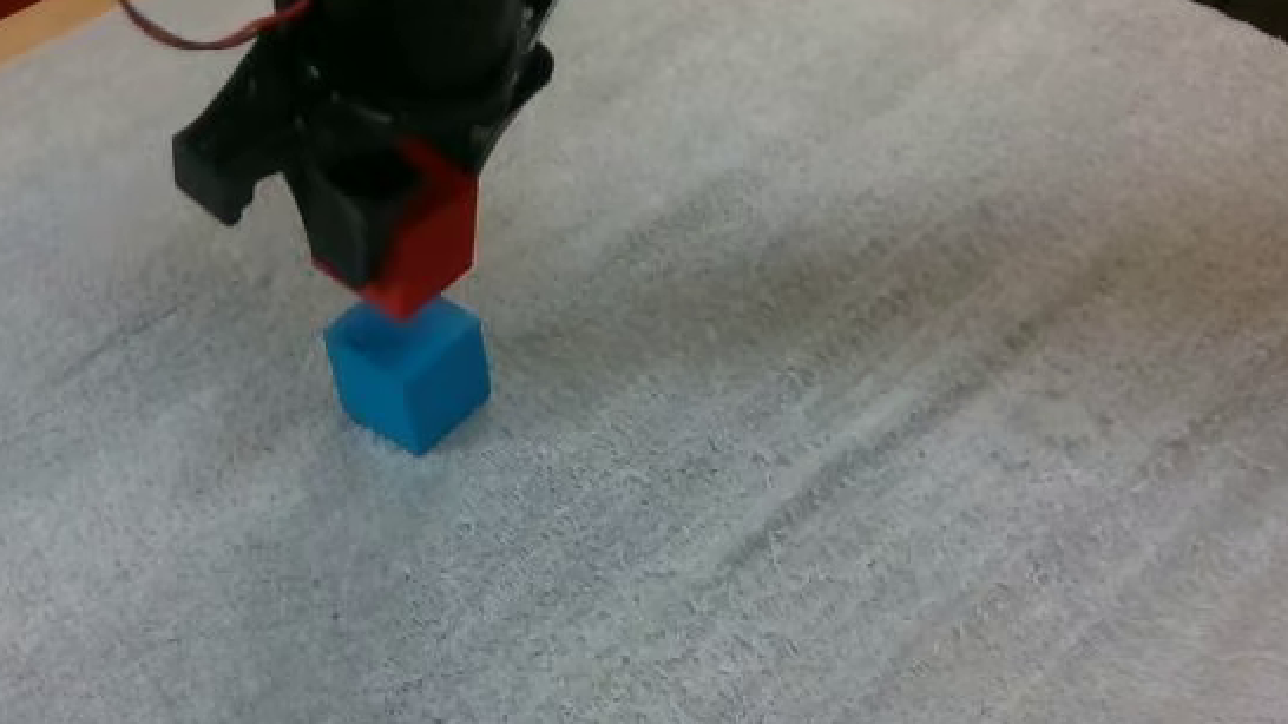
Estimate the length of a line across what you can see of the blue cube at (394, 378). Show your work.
Actual size ≈ 5.4 cm
Opposite edges: (336, 386), (486, 367)
Size in pixels = √((486 − 336)² + (386 − 367)²) = 151 px
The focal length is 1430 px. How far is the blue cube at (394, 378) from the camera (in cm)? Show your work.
Depth = focal length × actual size / size in pixels = 1430 × 5.4 / 151 = 51.1 cm
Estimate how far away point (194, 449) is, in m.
0.525
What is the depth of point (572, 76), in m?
0.666
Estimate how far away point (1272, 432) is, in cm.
52.8
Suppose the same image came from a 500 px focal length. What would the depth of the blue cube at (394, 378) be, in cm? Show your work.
Depth = focal length × actual size / size in pixels = 500 × 5.4 / 151 = 17.9 cm
